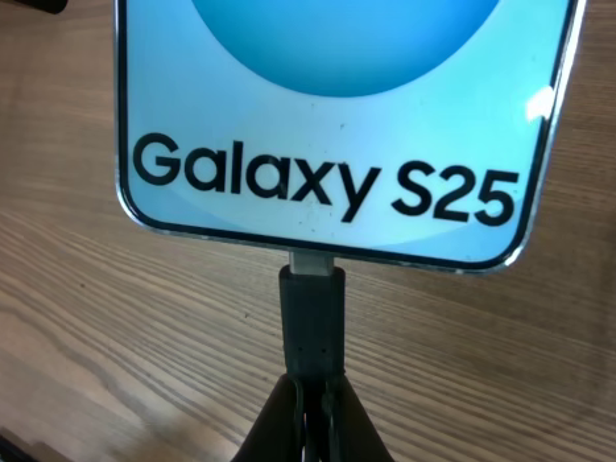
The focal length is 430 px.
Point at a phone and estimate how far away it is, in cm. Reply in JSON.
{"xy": [338, 123], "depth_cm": 6.9}
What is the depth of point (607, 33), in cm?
28.5
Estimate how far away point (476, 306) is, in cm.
29.1
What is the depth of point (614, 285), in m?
0.263
